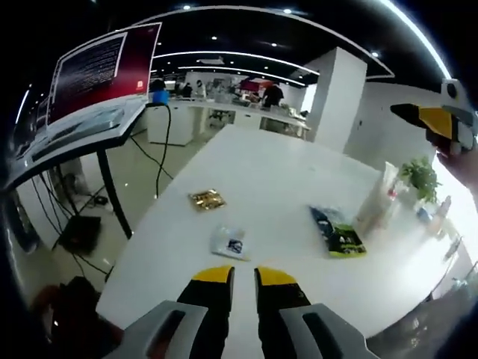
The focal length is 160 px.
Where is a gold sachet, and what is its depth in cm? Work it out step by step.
Location: (207, 200)
Edge pixels: (192, 203), (221, 196)
Size in pixels = sqrt((221 - 192)^2 + (203 - 196)^2) = 30 px
True size ≈ 6.2 cm
Depth = focal length * true size / size in pixels = 160 * 6.2 / 30 = 33.1 cm
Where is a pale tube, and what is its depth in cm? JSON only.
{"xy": [376, 198], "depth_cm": 27.2}
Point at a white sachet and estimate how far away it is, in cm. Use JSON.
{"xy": [231, 242], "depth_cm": 24.8}
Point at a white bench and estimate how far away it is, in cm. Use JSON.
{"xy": [261, 172], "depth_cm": 47.7}
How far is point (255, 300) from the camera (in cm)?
17.4
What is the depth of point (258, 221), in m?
0.300
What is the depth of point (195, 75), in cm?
432.8
